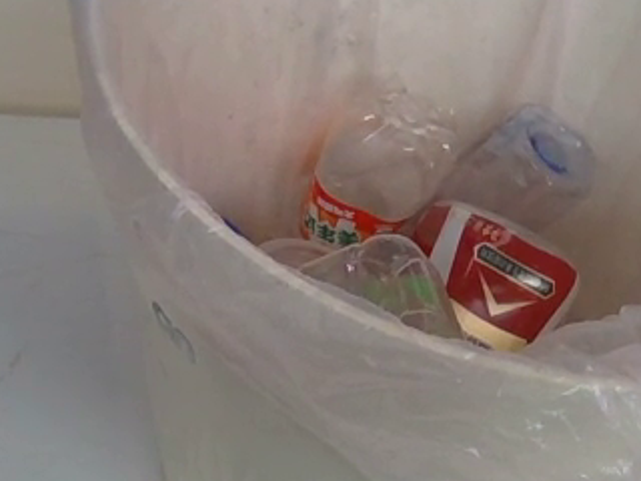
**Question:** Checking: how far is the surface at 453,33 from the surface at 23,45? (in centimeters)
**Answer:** My estimate is 34.5 centimetres.

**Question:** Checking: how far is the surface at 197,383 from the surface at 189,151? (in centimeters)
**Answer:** My estimate is 14.8 centimetres.

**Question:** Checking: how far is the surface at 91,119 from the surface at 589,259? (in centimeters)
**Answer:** My estimate is 27.9 centimetres.

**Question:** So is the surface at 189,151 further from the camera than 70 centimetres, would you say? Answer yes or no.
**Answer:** No.

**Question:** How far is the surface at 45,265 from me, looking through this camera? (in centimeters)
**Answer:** I'd say 52.7 centimetres.

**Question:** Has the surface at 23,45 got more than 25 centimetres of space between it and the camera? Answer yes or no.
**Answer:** Yes.

